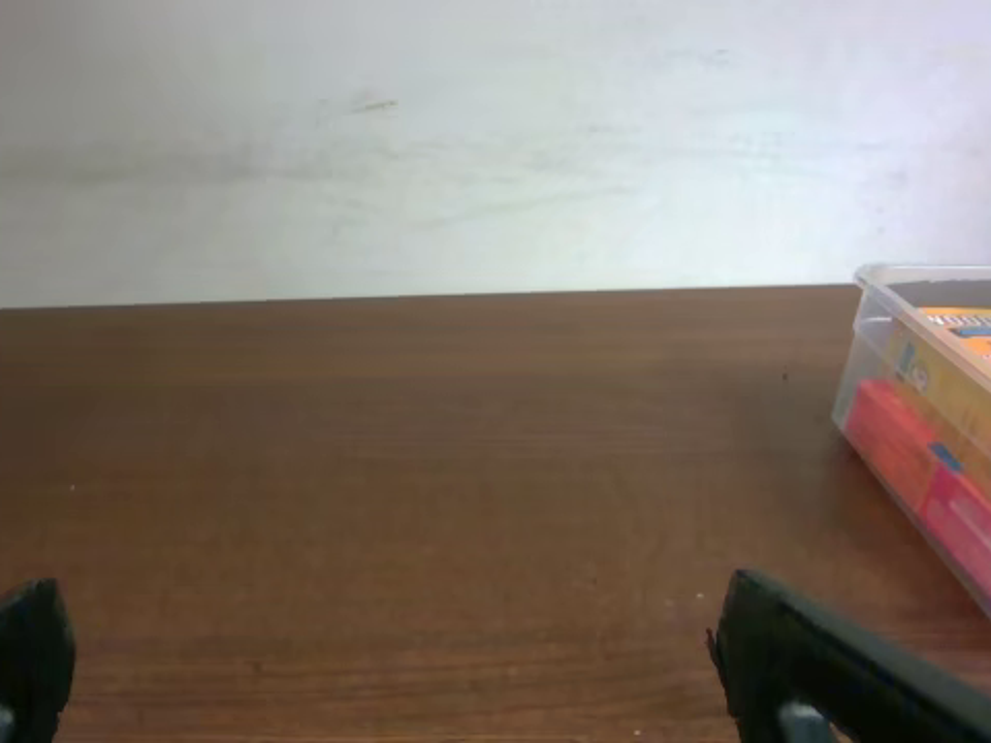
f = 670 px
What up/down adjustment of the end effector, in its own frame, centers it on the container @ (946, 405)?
8.5 cm down
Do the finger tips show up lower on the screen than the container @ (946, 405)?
Yes
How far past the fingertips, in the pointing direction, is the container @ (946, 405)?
Approx. 21.5 cm
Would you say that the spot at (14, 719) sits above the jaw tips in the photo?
No
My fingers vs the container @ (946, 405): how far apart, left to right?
26.8 cm to the right
